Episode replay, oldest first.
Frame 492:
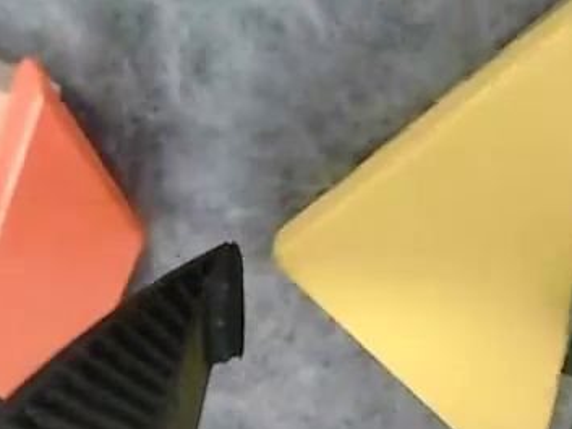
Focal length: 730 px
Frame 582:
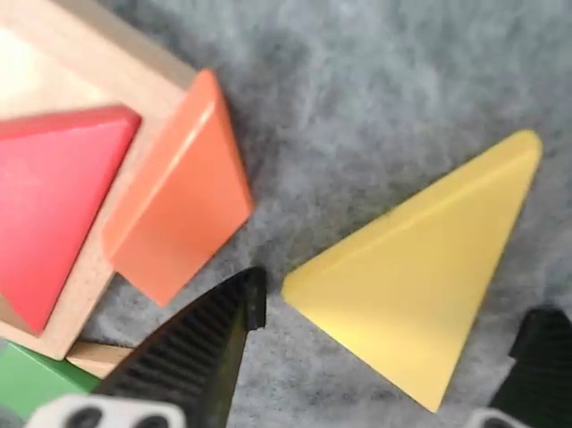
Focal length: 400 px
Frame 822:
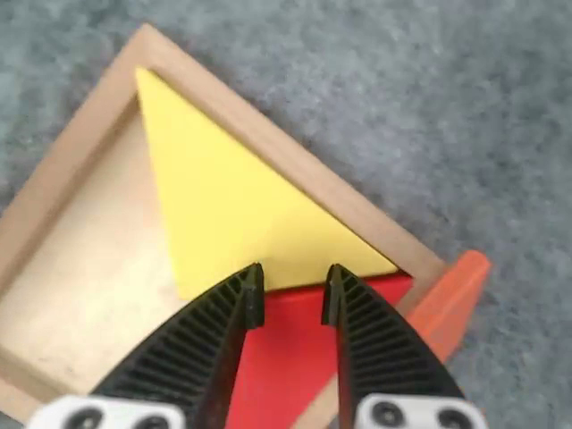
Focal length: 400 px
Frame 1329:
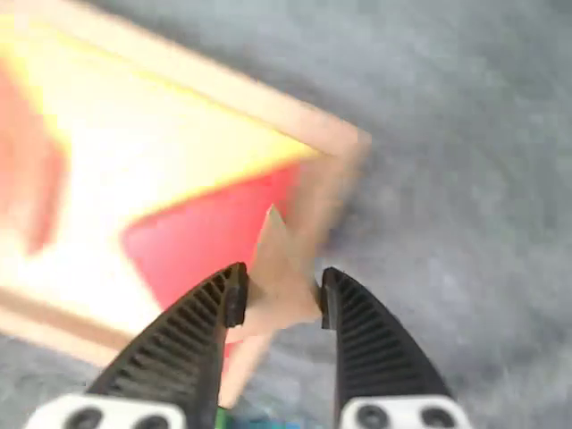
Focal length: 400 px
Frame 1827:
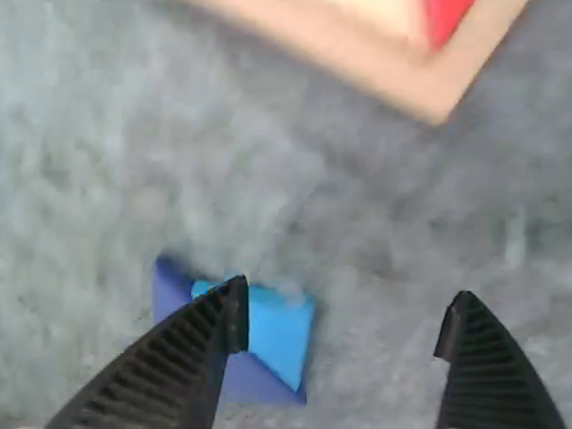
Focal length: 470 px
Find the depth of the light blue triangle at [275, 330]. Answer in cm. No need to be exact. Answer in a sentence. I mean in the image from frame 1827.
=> From the lens, the light blue triangle at [275, 330] is about 14 centimeters away.
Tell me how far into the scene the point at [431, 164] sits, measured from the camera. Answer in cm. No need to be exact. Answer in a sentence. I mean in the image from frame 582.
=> The distance between the camera and the point at [431, 164] comes out to 8 centimeters.
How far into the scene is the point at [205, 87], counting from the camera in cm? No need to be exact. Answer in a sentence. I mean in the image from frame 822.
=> The distance between the camera and the point at [205, 87] comes out to 12 centimeters.
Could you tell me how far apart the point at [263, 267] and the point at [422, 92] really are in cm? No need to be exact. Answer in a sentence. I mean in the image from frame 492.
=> The straight-line distance between the point at [263, 267] and the point at [422, 92] is 4 centimeters.
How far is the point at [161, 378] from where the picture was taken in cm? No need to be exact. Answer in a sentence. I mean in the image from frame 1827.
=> The camera sees the point at [161, 378] at a depth of 9 centimeters.
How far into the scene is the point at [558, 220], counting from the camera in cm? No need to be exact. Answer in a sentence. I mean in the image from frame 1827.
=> The z-distance from the camera to the point at [558, 220] is 13 centimeters.
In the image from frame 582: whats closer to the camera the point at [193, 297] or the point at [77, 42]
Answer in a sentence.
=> In the comparison between the point at [193, 297] and the point at [77, 42], the closer to the camera is the point at [77, 42].
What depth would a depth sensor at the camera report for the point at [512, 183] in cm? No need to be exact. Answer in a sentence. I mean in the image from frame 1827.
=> From the lens, the point at [512, 183] is about 13 centimeters away.
